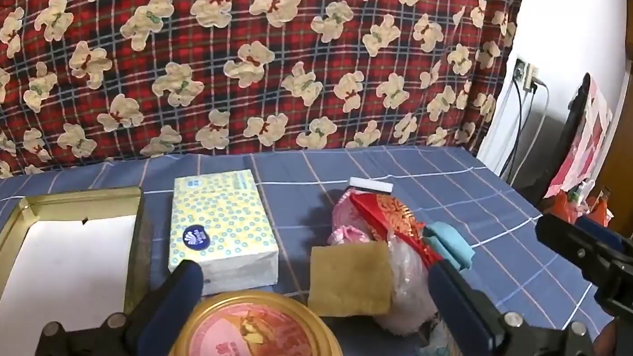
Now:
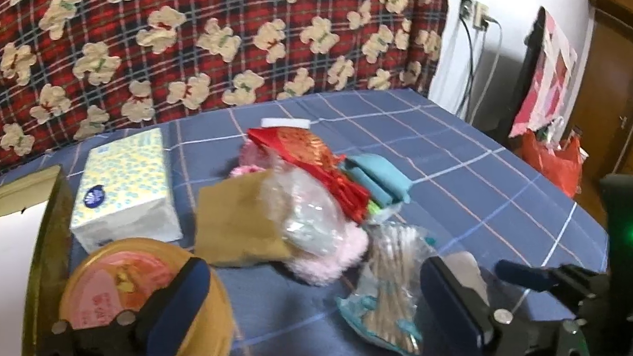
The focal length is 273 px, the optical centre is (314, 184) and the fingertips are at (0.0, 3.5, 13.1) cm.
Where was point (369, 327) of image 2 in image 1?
out of view
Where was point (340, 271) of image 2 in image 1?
[419, 325]
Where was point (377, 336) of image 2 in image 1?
out of view
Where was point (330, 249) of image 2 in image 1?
[421, 311]
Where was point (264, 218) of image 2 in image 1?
[381, 285]
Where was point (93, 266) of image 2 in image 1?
[213, 313]
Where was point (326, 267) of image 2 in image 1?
[412, 323]
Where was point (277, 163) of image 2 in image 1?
[388, 238]
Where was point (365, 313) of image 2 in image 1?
out of view
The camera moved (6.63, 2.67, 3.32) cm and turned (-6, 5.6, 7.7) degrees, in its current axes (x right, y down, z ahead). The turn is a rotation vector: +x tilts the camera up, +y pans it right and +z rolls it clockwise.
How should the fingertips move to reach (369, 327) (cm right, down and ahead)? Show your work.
Same point in image 1: out of view, so can't triangulate
Depth ≈ 15.3 cm
Right of the camera ≈ 3.5 cm
Down from the camera ≈ 9.0 cm
Offset = (right, down, depth) - fingertips = (3.5, 9.0, 15.3) - (0.0, 3.5, 13.1) = (3.5, 5.5, 2.2) cm
Would closing now pinch that exact spot? no
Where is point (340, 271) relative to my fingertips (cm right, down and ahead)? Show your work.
Same point in image 1: (419, 325)
Lens distortion: too large to triangulate
Depth ≈ 18.7 cm
Right of the camera ≈ 1.9 cm
Down from the camera ≈ 6.2 cm
Offset = (right, down, depth) - fingertips = (1.9, 6.2, 18.7) - (0.0, 3.5, 13.1) = (1.9, 2.7, 5.6) cm
Would closing now pinch that exact spot? no
